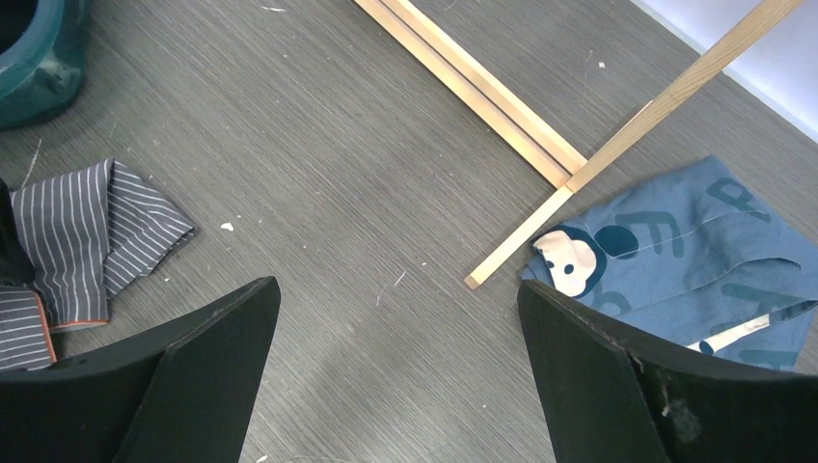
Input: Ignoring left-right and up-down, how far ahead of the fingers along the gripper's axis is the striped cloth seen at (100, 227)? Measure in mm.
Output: 133 millimetres.
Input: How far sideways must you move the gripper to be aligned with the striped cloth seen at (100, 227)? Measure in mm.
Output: Left 234 millimetres.
